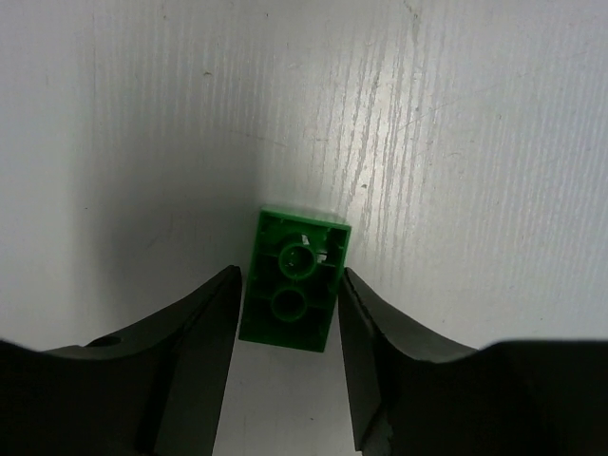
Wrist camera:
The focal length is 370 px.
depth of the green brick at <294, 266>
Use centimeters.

about 13.1 cm

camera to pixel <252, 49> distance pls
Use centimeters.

about 13.4 cm

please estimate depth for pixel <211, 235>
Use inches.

about 5.8 in

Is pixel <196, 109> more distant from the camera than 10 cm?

yes

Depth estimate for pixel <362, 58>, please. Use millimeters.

about 136 mm

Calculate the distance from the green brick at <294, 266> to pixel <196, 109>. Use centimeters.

about 6.8 cm

